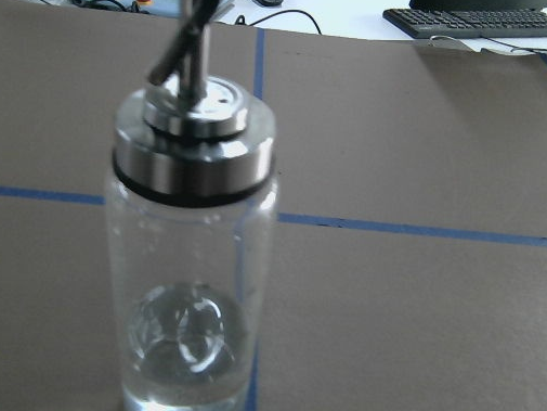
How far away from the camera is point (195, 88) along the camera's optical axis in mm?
149

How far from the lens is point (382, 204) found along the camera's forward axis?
41.2cm

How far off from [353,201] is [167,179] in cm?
27.7

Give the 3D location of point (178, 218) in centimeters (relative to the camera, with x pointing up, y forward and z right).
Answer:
(-0.4, 15.8, -3.0)

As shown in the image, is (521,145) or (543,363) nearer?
(543,363)

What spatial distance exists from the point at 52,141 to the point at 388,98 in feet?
1.173

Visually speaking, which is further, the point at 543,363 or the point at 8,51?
the point at 8,51

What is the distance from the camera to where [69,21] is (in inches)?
24.48

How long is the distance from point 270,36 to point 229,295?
1.813 feet

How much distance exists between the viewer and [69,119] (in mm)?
445

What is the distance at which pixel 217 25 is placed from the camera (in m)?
0.675

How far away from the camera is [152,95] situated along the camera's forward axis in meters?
0.150

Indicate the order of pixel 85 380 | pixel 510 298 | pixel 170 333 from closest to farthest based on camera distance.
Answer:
1. pixel 170 333
2. pixel 85 380
3. pixel 510 298

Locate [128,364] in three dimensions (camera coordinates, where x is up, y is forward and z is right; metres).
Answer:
(-0.067, 0.208, -0.061)

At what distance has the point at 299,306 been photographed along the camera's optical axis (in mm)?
316

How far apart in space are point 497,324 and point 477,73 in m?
0.431

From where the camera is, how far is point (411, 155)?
1.568 ft

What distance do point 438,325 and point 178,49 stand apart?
253 millimetres

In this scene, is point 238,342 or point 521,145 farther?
point 521,145

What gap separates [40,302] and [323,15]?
0.944 m

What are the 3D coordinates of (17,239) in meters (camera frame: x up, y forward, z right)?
(-0.022, 0.325, -0.170)

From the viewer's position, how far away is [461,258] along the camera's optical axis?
37.4 cm

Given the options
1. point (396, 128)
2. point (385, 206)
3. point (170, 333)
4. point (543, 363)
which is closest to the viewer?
point (170, 333)
